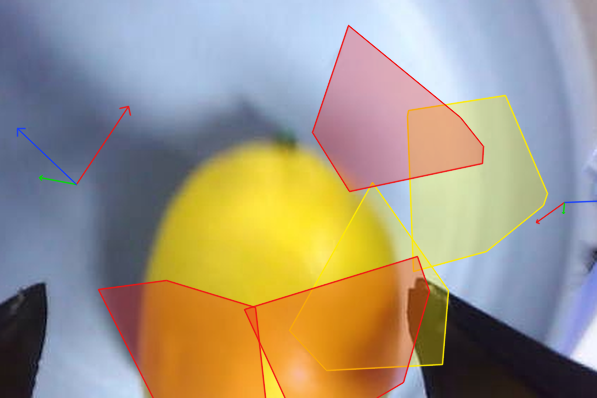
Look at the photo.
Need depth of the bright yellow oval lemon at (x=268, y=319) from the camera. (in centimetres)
Depth: 14.1 centimeters.

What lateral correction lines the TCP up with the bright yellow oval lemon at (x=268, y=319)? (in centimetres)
Should be 0.8 centimeters right.

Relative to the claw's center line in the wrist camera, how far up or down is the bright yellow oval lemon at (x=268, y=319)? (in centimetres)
Around 0.8 centimeters down, I think.

